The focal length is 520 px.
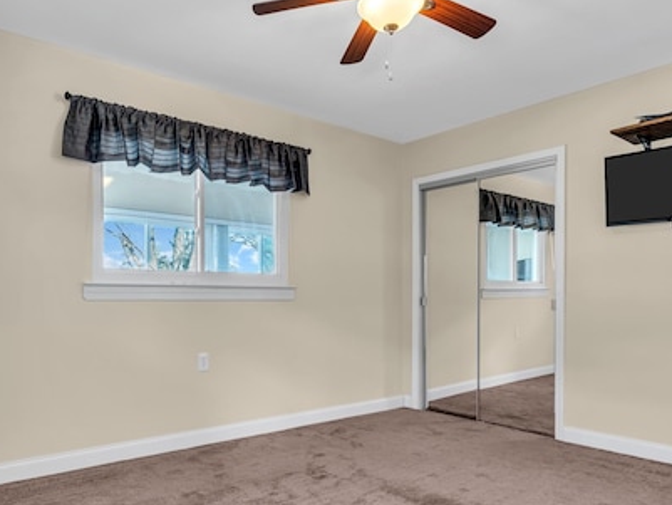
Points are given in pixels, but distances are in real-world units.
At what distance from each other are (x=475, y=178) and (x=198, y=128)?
2.29m

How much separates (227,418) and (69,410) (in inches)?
42.5

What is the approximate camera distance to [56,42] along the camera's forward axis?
2836 mm

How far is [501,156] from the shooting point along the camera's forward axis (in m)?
4.24

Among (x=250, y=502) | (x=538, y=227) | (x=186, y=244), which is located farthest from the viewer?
(x=538, y=227)

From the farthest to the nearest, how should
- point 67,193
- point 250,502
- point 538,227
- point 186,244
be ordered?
point 538,227, point 186,244, point 67,193, point 250,502

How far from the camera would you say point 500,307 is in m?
4.61

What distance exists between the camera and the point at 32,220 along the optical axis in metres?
2.71

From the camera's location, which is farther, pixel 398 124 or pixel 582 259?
pixel 398 124

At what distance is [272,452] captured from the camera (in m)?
3.24

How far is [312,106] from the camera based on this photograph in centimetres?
398

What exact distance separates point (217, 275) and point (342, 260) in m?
1.22

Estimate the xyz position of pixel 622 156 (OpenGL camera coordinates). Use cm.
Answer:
(176, 58, -356)

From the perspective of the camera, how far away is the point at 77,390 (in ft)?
9.18

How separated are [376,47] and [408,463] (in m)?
2.41

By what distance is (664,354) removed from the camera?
11.1 feet

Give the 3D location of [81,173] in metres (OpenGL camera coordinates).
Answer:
(-1.48, 0.46, -2.92)

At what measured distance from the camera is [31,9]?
2511 millimetres

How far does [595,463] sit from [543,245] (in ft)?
5.44

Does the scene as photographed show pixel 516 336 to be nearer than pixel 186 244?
No

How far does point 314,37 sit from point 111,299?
6.17ft

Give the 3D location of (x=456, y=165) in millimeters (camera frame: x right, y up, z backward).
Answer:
(971, 707, -4541)

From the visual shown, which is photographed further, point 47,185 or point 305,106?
point 305,106
